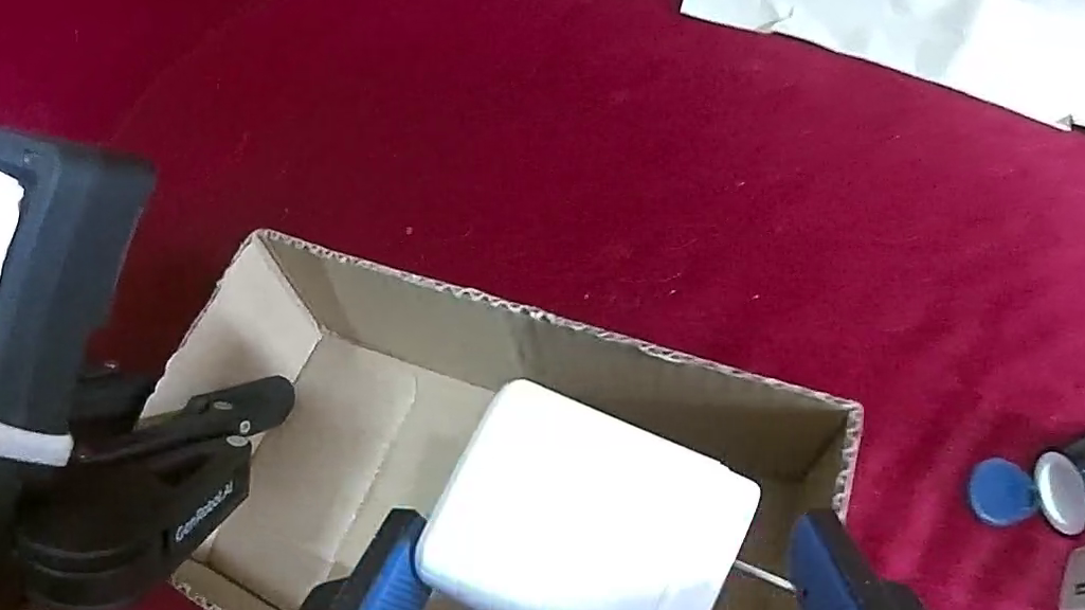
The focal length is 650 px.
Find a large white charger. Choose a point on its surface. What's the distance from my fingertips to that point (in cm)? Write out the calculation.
Where the fingertips would meet: at (623, 527), depth: about 12.9 cm
Large white charger: at (582, 530), depth: about 10.5 cm
Ahead = object depth - fingertip depth = 10.5 - 12.9 = -2.4 cm
Right of the fingertips: about -0.7 cm
Down from the fingertips: about -0.6 cm
Total distance = sqrt(ahead^2 + right^2 + down^2) = sqrt((-2.4)^2 + (-0.7)^2 + (-0.6)^2) = 2.6 cm
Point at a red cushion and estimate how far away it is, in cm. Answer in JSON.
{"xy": [788, 209], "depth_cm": 28.1}
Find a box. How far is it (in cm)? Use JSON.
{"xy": [394, 362], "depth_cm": 25.2}
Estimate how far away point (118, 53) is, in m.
0.34
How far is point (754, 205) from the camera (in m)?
0.28
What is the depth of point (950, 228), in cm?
27.5
